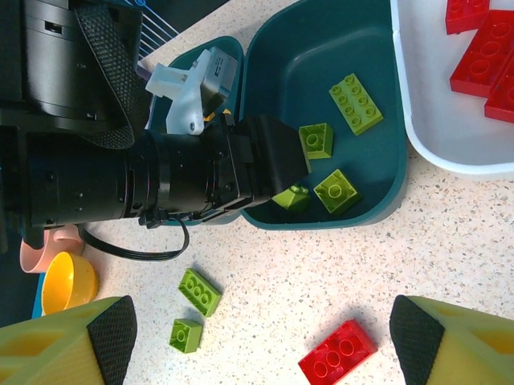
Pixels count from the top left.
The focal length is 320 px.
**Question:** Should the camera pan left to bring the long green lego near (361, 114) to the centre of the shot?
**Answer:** no

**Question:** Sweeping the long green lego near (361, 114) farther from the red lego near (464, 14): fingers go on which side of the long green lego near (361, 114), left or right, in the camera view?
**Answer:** right

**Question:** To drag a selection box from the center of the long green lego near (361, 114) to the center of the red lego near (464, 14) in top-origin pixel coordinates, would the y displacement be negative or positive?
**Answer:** negative

